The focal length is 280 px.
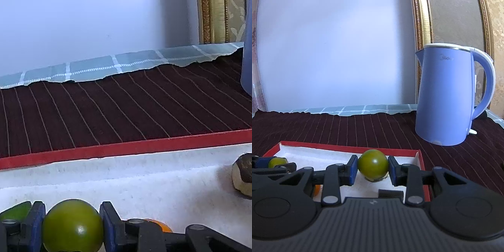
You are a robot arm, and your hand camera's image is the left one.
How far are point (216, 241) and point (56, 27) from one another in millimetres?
745

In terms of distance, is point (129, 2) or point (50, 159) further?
point (129, 2)

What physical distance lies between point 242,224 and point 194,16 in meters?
0.599

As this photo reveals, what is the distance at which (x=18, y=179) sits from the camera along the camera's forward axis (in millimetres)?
238

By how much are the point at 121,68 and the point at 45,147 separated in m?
0.240

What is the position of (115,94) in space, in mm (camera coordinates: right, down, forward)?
(-14, -45, 397)

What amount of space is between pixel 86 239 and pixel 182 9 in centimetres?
72.8

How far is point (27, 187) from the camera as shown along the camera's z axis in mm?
241

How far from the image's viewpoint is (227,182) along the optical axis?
0.771ft

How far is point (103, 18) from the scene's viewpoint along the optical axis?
0.725 m

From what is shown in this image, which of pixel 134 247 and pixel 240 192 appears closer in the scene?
pixel 134 247

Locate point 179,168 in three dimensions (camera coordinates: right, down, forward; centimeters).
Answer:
(4.9, 3.8, 25.1)

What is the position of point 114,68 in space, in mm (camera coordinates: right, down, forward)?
(-18, -102, 494)

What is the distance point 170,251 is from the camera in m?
0.093

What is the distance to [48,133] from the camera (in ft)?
1.076

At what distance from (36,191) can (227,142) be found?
0.180m

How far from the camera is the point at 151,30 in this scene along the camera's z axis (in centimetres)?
75.2

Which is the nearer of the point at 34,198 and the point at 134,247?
the point at 134,247

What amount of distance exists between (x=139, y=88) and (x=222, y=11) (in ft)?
1.239

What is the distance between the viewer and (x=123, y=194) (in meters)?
0.234

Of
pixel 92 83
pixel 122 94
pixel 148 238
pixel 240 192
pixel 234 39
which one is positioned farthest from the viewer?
pixel 234 39

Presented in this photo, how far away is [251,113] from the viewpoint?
1.101 ft

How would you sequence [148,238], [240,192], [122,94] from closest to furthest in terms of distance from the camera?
[148,238] < [240,192] < [122,94]
